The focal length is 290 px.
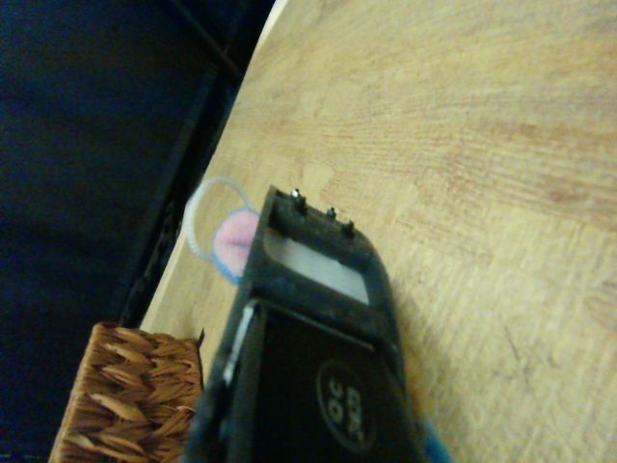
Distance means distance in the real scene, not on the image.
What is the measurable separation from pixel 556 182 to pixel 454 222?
0.030m

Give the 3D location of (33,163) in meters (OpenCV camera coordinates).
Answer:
(-0.405, -0.075, 0.421)

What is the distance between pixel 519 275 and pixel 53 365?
65.4cm

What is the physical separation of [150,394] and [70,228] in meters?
0.407

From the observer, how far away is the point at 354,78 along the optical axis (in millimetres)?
189

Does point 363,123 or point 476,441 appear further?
point 363,123

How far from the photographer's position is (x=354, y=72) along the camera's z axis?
0.630 ft

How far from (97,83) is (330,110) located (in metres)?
0.458

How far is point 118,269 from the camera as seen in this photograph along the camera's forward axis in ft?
1.618

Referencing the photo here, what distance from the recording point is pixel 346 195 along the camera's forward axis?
0.491ft

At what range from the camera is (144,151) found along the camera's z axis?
0.499m

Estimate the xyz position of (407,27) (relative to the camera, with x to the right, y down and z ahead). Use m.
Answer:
(0.075, -0.112, 0.160)

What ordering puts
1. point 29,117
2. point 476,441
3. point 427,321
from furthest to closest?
point 29,117
point 427,321
point 476,441

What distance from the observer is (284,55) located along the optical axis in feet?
1.180

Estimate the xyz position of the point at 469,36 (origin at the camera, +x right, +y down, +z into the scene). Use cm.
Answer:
(8.5, -8.0, 11.9)

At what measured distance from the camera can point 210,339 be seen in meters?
0.238

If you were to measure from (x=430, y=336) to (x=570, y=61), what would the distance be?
10.2 centimetres

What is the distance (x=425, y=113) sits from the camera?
0.407ft

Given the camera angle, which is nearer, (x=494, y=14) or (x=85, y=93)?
(x=494, y=14)

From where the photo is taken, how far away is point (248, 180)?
11.91 inches

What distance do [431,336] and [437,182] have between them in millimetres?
58

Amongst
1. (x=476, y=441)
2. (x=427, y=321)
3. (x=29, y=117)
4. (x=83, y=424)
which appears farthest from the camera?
(x=29, y=117)

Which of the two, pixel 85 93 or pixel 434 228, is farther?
pixel 85 93
